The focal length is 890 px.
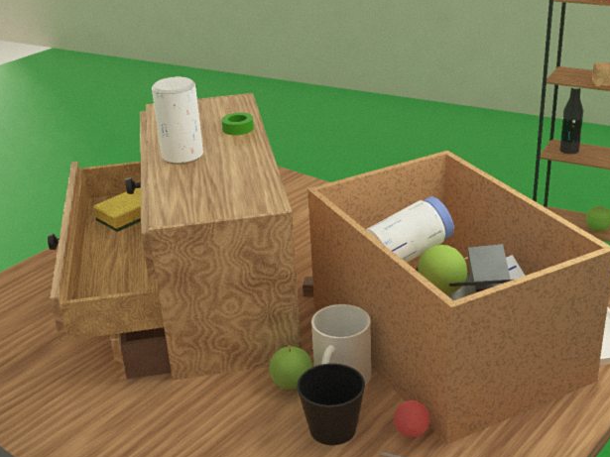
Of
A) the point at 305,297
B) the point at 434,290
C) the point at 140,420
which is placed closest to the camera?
the point at 434,290

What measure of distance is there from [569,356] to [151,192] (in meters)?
0.637

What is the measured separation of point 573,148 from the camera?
282.9 centimetres

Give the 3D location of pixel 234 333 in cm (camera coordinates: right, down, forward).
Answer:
(-10.4, 15.5, 130.5)

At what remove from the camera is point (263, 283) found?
4.174ft

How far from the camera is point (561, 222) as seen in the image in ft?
4.065

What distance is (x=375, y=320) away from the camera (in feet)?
4.189

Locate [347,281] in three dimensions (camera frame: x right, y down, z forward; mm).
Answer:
(64, 79, 1328)

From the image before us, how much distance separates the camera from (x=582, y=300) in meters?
1.183

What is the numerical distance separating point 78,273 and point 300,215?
506mm

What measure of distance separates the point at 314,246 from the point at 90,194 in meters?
0.503

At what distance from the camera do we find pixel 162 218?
1.231 metres

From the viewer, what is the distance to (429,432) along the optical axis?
1200 mm

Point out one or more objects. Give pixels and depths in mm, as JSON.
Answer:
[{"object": "jar", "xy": [415, 228], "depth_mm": 1246}, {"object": "mug", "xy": [342, 347], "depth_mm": 1244}, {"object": "sponge", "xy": [119, 210], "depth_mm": 1555}]

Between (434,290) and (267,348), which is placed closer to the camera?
(434,290)

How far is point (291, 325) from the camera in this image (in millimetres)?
1315

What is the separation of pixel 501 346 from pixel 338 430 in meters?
0.239

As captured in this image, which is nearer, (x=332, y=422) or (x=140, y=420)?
(x=332, y=422)
